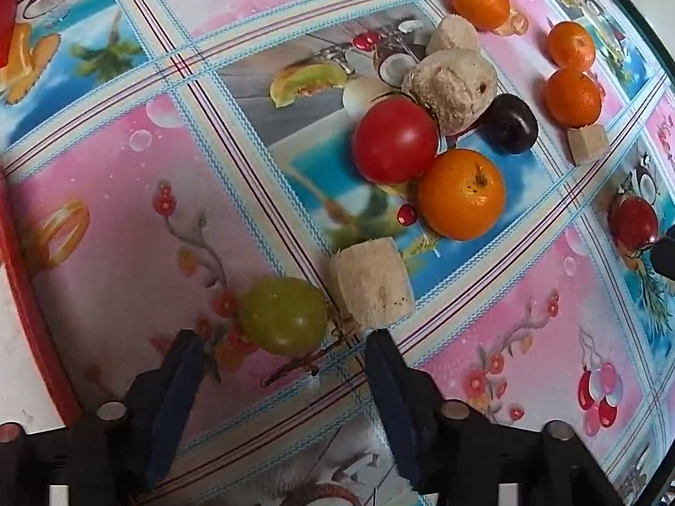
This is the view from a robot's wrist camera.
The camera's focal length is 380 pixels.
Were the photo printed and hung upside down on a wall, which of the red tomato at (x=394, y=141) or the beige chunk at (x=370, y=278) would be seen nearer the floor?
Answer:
The red tomato
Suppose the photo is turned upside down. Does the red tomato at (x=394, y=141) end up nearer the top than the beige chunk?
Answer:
No
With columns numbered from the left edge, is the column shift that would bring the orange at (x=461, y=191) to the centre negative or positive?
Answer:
Negative
